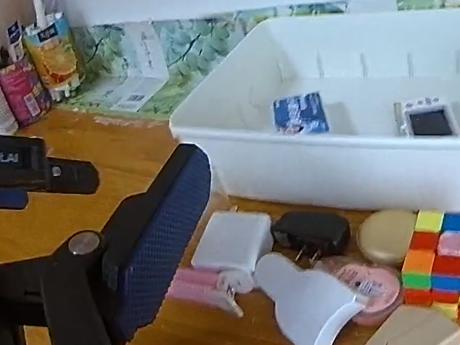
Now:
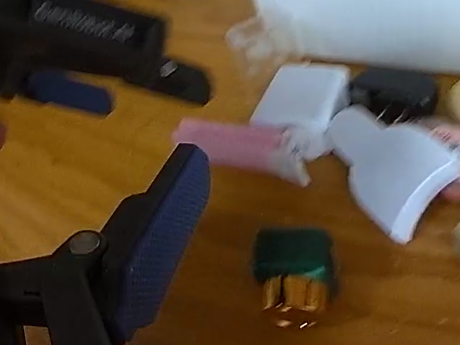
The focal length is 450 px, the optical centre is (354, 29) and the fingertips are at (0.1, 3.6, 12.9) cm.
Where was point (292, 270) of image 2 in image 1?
out of view
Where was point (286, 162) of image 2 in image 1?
[223, 298]
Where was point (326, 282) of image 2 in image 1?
out of view
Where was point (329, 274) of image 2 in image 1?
out of view
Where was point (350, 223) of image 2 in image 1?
out of view
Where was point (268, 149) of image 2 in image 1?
[207, 288]
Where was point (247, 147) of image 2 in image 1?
[191, 286]
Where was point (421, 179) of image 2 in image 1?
[330, 315]
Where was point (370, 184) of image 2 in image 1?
[290, 318]
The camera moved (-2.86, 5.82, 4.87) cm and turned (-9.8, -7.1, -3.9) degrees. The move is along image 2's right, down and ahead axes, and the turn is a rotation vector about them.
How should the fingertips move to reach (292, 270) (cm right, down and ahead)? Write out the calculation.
In image 1: out of view, so can't triangulate
Depth by eye ≈ 17.7 cm
Right of the camera ≈ -2.7 cm
Down from the camera ≈ 10.7 cm
From the fingertips = (right, down, depth) - fingertips = (-2.7, 10.7, 17.7) - (0.1, 3.6, 12.9) = (-2.8, 7.1, 4.8) cm
Between the fingers? no
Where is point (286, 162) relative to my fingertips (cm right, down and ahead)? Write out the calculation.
In image 1: (223, 298)
Lens distortion: too large to triangulate
Depth by eye ≈ 25.9 cm
Right of the camera ≈ -4.1 cm
Down from the camera ≈ 8.0 cm
From the fingertips = (right, down, depth) - fingertips = (-4.1, 8.0, 25.9) - (0.1, 3.6, 12.9) = (-4.2, 4.4, 13.0) cm
Between the fingers? no
